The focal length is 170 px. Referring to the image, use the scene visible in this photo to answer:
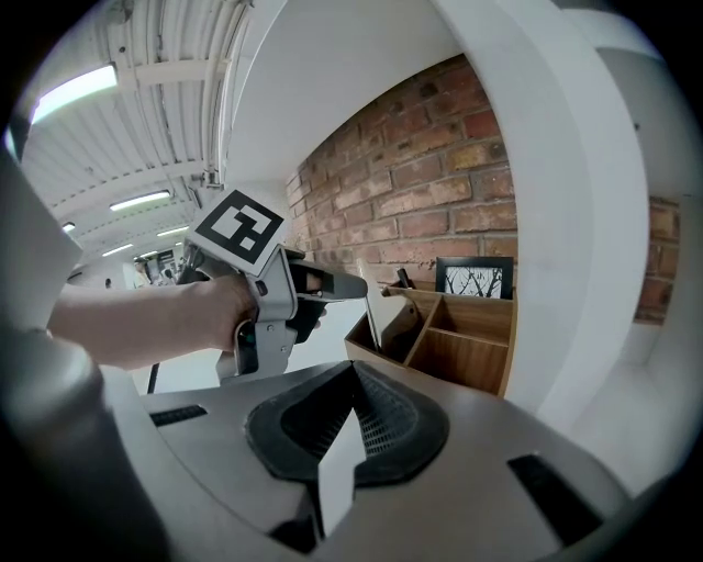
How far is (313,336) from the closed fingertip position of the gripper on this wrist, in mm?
303

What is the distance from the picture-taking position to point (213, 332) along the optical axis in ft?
0.351

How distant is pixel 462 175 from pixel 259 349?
398mm

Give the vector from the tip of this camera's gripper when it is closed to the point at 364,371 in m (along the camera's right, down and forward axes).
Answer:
(0.013, 0.001, -0.016)

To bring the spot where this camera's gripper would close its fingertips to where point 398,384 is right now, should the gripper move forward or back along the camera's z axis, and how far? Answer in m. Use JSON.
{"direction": "back", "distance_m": 0.032}

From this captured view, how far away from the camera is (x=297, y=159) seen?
46.3 cm

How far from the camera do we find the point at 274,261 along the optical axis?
4.72 inches

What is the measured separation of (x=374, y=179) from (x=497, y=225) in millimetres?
305

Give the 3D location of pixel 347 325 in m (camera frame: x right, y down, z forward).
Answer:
(-0.014, 0.113, 0.404)

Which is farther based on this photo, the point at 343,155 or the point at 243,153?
the point at 343,155

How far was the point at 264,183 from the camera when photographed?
55.3cm

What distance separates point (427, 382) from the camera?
0.074 meters

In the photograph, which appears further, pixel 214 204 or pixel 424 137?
pixel 424 137

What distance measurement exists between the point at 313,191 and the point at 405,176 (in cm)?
40.1

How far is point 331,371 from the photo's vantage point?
8.9cm

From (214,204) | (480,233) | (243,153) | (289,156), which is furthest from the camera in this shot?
(289,156)

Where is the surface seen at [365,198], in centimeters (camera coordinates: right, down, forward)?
(3.3, -22.7, 42.9)

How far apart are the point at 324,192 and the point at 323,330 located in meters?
0.467

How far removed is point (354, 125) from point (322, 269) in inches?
18.93

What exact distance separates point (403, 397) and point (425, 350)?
140 mm

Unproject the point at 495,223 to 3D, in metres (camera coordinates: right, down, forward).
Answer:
(0.252, -0.100, 0.231)

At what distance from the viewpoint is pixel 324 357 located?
304 mm

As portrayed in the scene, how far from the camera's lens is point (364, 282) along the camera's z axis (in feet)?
0.695

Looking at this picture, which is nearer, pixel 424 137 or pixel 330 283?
pixel 330 283

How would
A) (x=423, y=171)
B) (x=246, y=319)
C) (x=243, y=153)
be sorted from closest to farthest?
(x=246, y=319)
(x=423, y=171)
(x=243, y=153)

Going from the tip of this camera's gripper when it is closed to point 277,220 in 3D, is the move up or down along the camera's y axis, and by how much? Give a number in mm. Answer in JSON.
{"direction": "up", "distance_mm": 103}

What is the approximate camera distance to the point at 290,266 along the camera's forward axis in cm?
14.3
